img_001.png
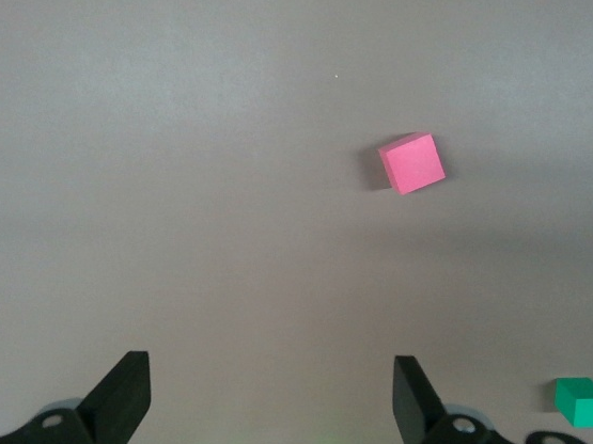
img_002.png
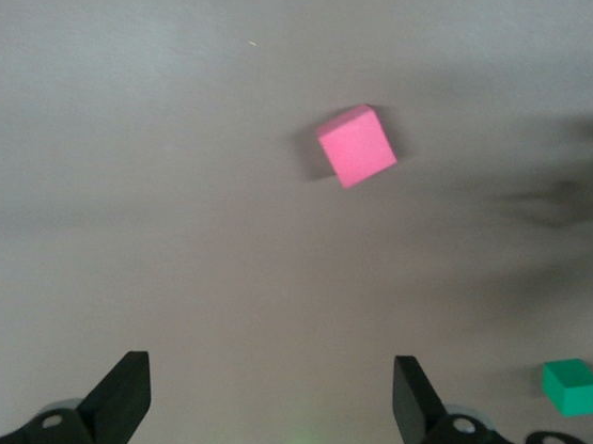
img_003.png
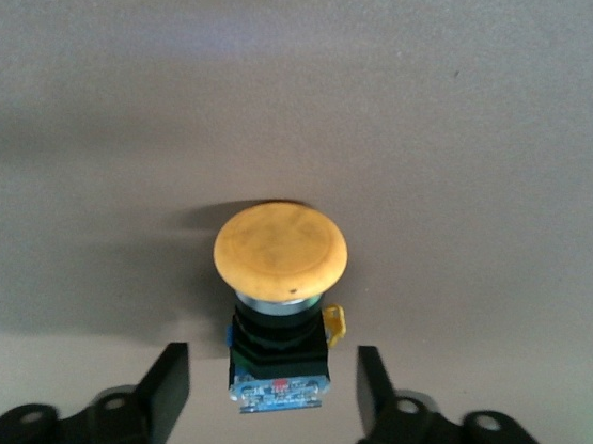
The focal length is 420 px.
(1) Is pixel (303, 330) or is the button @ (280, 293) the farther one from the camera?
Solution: pixel (303, 330)
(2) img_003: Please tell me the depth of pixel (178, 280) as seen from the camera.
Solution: roughly 14.9 cm
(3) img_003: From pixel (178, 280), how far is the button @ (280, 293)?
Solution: roughly 5.4 cm
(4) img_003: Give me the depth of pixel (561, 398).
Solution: roughly 23.3 cm
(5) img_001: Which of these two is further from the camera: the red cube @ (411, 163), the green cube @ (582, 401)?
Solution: the green cube
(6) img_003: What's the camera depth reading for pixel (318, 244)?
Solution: roughly 12.0 cm
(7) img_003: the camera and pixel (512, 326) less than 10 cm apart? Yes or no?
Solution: no
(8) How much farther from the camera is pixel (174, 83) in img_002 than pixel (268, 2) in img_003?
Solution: 34.7 cm
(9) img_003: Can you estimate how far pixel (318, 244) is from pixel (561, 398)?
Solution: roughly 20.6 cm
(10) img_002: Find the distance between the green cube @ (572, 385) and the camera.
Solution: roughly 54.2 cm
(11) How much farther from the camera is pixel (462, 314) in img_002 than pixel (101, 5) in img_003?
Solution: 45.7 cm
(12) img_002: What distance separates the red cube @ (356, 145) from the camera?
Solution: roughly 41.1 cm
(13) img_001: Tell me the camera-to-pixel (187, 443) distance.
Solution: roughly 70.3 cm
